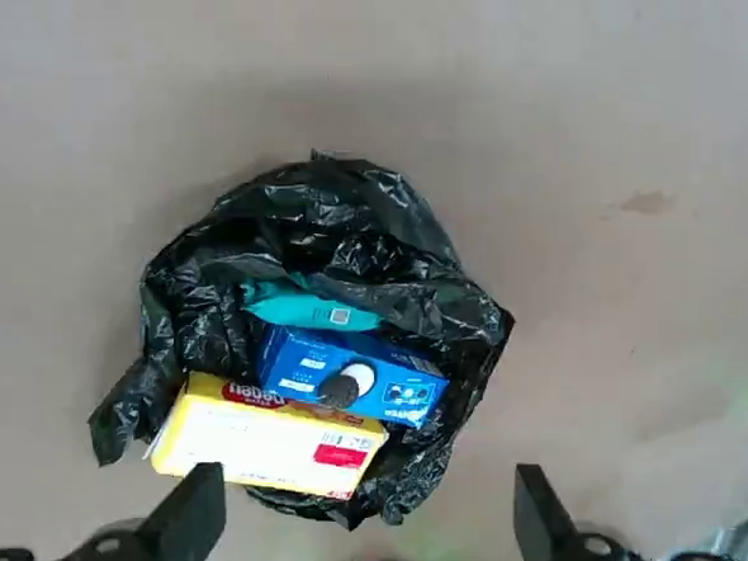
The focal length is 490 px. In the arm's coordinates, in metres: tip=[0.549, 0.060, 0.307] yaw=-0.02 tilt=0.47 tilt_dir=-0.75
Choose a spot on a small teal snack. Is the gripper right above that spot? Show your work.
Small teal snack: pixel (279, 303)
Going straight down, the gripper lands at: (282, 264)
Offset right in the picture ≈ -0.001 m
Offset up in the picture ≈ -0.050 m
Picture right, in the arm's axes = (cos(yaw), sin(yaw)) = (cos(-0.02), sin(-0.02)) = (1.000, -0.020)
Picture up, in the arm's axes = (-sin(yaw), cos(yaw)) = (0.020, 1.000)
Move = offset right * picture right + offset up * picture up = -0.001 * (1.000, -0.020) + (-0.050) * (0.020, 1.000) = (-0.002, -0.050) m
New position = tip + move = (0.549, 0.060) + (-0.002, -0.050) = (0.547, 0.010) m
Length of the move = sqrt((-0.002)^2 + (-0.050)^2) = 0.050 m
Lined up (within 0.02 m)? 0.050 >= 0.02, so no
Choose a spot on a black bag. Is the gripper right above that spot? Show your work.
Black bag: pixel (344, 225)
Going straight down, the gripper lands at: (282, 264)
Offset right in the picture ≈ 0.050 m
Offset up in the picture ≈ 0.018 m
Picture right, in the arm's axes = (cos(yaw), sin(yaw)) = (cos(-0.02), sin(-0.02)) = (1.000, -0.020)
Picture up, in the arm's axes = (-sin(yaw), cos(yaw)) = (0.020, 1.000)
Move = offset right * picture right + offset up * picture up = 0.050 * (1.000, -0.020) + 0.018 * (0.020, 1.000) = (0.050, 0.017) m
New position = tip + move = (0.549, 0.060) + (0.050, 0.017) = (0.599, 0.077) m
Length of the move = sqrt(0.050^2 + 0.017^2) = 0.053 m
Lined up (within 0.02 m)? 0.053 >= 0.02, so no
